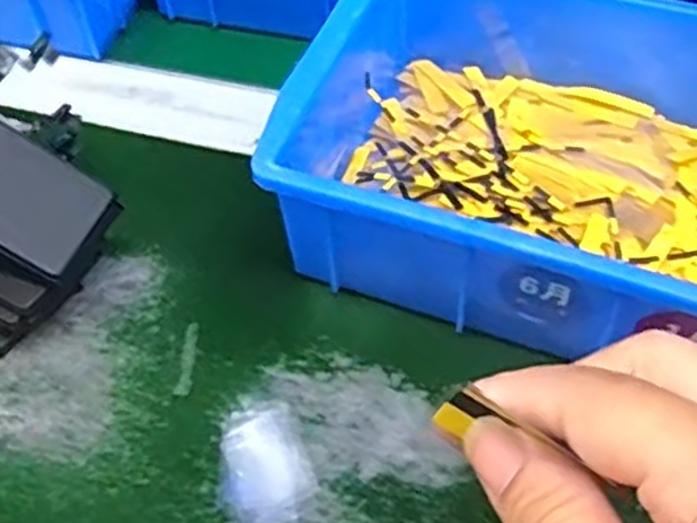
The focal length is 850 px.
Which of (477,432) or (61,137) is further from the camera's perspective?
(61,137)

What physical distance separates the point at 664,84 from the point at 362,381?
171mm

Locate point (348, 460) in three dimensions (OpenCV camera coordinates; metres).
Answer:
(0.000, 0.063, 0.273)

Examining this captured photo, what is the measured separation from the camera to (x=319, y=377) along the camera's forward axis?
0.954 feet

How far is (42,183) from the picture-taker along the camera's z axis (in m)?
0.283

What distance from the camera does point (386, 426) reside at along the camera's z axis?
28.1 centimetres

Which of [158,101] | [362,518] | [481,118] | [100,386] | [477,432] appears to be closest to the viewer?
[477,432]

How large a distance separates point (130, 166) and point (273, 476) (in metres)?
0.153

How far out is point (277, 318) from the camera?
304mm

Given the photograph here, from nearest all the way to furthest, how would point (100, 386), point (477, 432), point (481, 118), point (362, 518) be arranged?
point (477, 432) < point (362, 518) < point (100, 386) < point (481, 118)

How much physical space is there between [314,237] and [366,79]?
73mm

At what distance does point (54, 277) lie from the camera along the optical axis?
0.276m

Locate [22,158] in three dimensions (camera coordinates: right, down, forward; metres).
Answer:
(-0.107, -0.034, 0.282)

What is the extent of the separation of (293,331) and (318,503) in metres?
0.063

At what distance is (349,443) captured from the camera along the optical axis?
27.6 centimetres

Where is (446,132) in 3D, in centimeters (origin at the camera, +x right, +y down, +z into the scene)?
(3.8, -5.0, 32.7)

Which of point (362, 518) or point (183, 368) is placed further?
point (183, 368)

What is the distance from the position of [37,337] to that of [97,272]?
32 millimetres

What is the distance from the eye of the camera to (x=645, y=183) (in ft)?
1.012

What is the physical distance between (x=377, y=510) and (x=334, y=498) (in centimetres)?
1.4

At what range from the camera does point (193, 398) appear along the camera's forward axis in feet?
0.942

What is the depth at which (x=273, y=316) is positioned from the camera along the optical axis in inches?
11.99
